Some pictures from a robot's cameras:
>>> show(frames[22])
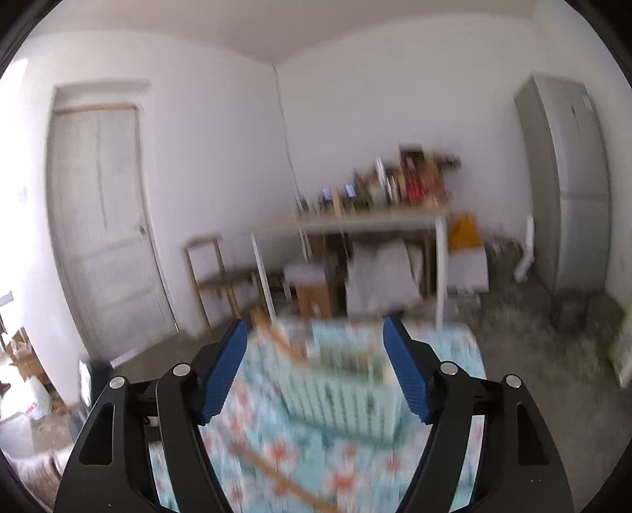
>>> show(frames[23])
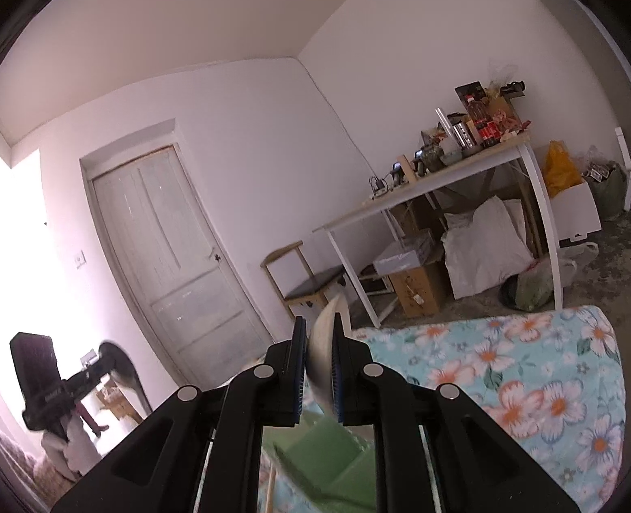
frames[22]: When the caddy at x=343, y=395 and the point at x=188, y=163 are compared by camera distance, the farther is the point at x=188, y=163.
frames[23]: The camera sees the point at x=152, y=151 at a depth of 162 cm.
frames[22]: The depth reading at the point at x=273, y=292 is 219 cm.
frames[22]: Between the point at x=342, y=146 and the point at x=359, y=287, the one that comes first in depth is the point at x=359, y=287.
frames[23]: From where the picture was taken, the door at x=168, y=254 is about 164 cm away.
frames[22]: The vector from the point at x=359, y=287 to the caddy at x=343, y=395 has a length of 135 cm.
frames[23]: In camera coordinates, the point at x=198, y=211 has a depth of 180 cm.
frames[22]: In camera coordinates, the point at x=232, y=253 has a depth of 204 cm.
